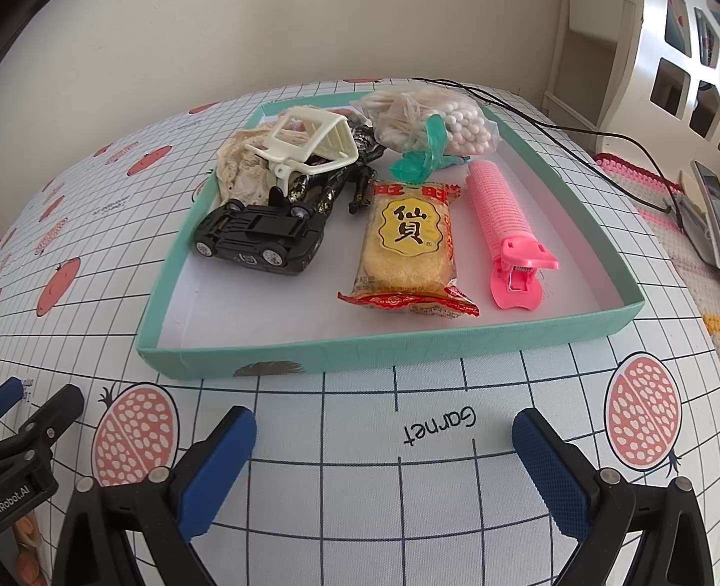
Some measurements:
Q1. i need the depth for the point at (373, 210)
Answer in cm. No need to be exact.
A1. Around 15 centimeters.

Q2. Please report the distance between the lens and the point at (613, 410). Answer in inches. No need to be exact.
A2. About 4 inches from the camera.

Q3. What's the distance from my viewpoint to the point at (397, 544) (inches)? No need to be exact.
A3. Close to 3 inches.

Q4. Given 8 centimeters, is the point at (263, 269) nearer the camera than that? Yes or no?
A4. no

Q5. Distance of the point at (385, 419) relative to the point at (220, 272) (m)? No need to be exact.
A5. That's roughly 0.12 meters.

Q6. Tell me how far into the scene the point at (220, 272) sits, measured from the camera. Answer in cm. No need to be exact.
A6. The depth is 16 centimeters.

